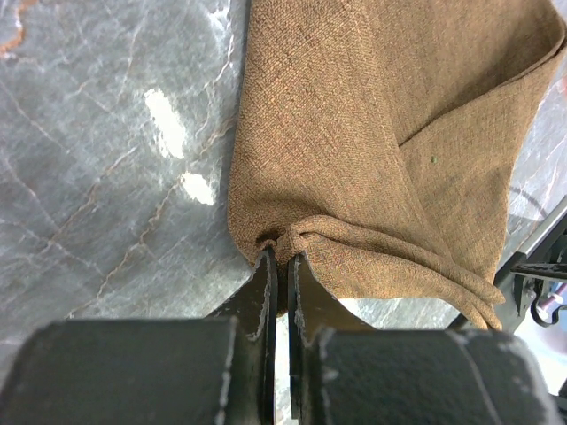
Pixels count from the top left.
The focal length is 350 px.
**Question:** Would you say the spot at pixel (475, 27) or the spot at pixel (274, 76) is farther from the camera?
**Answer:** spot at pixel (475, 27)

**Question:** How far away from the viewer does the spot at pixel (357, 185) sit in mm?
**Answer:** 182

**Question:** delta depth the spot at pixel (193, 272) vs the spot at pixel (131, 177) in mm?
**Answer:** 25

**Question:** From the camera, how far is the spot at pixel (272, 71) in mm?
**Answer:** 135

